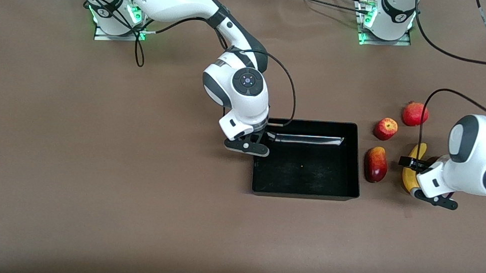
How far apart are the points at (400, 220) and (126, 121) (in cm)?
97.6
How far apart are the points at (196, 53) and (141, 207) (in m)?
0.603
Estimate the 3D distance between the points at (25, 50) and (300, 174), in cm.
113.3
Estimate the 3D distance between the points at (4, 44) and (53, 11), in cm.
22.2
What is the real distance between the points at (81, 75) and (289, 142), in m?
0.803
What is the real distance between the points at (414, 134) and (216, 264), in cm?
79.6
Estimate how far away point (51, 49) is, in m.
1.247
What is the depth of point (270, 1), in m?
1.288
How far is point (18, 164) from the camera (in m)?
1.098
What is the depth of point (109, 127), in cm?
114.1
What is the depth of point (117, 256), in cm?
100.1
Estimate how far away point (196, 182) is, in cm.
107.7
